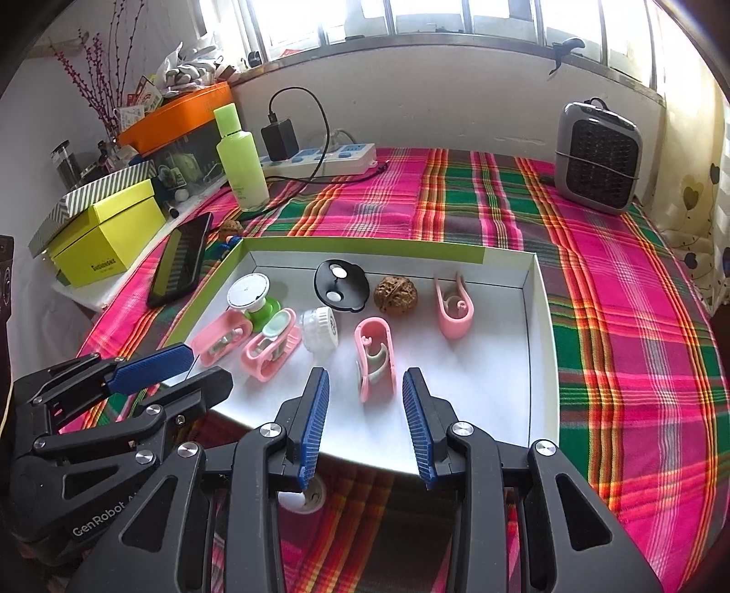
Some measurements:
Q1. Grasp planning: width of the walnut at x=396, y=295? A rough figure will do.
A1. approx. 3 cm

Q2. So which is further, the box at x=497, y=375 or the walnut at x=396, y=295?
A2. the walnut

